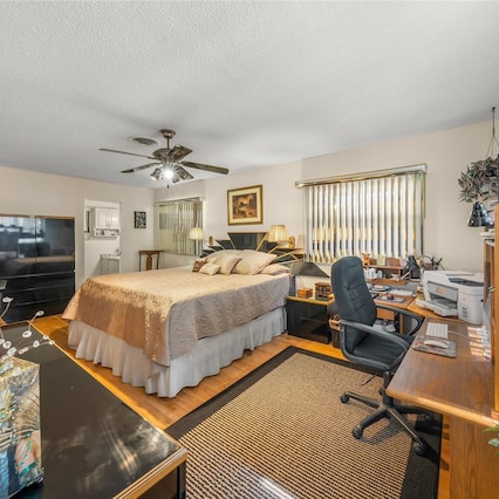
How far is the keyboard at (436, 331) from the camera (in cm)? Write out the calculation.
Edge pixels: (426, 329), (448, 332)
Actual span ≈ 14.6 cm
Span in pixels = √((448 − 426)² + (332 − 329)²) = 22 px
Focal length ≈ 280 px
Depth = focal length × actual span / span in pixels = 280 × 14.6 / 22 = 185.8 cm
